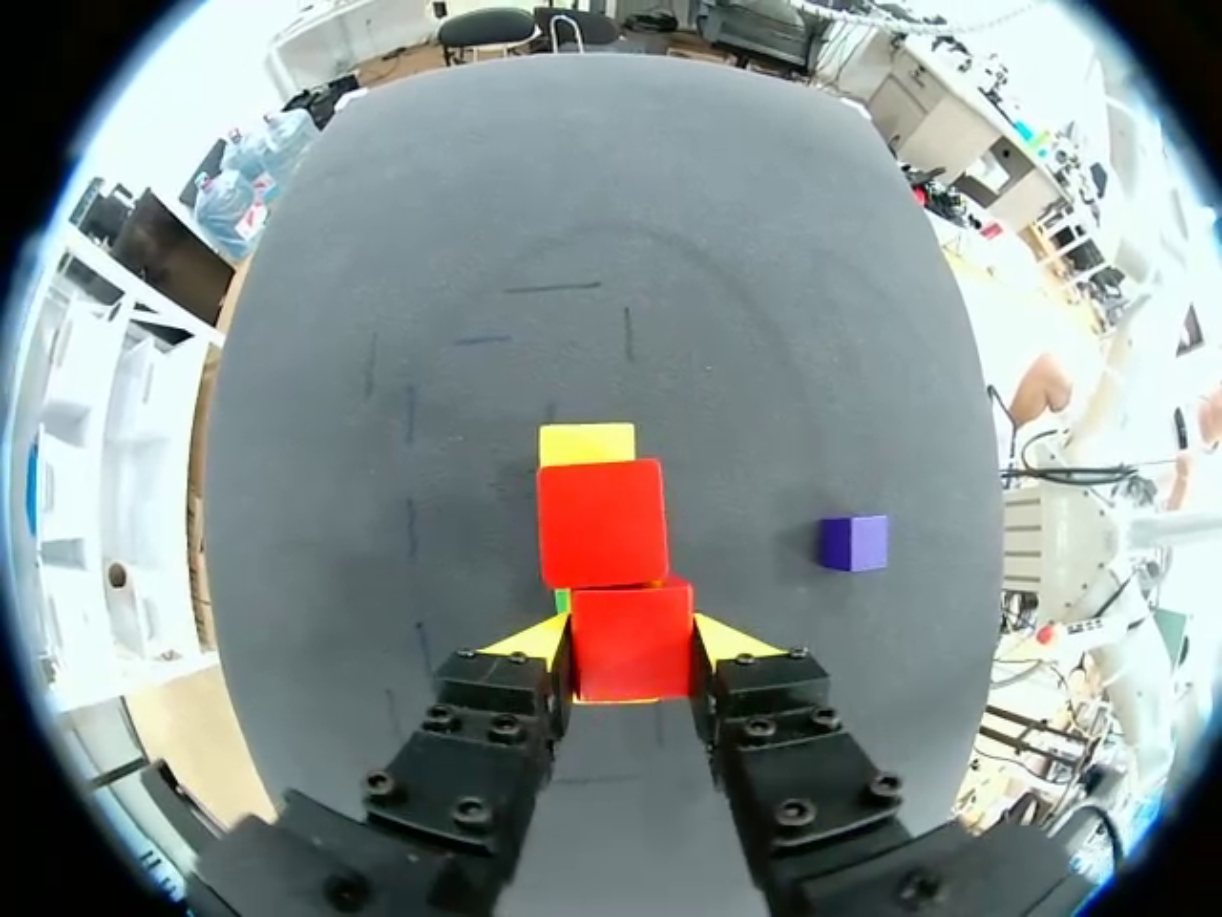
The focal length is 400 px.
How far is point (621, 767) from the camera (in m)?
0.192
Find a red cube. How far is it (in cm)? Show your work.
Location: (600, 511)
Edge pixels: (538, 529), (666, 520)
Apparent size = √((666 − 538)² + (529 − 520)²) = 128 px
True size ≈ 3.1 cm
Distance = focal length × true size ÷ apparent size = 400 × 3.1 ÷ 128 = 9.7 cm
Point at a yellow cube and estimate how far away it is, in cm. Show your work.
Location: (566, 444)
Edge pixels: (538, 445), (634, 442)
Apparent size = √((634 − 538)² + (445 − 442)²) = 96 px
True size ≈ 3.1 cm
Distance = focal length × true size ÷ apparent size = 400 × 3.1 ÷ 96 = 12.9 cm
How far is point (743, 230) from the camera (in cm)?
25.0
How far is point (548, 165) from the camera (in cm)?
24.3
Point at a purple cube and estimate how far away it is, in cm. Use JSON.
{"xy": [854, 539], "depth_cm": 19.4}
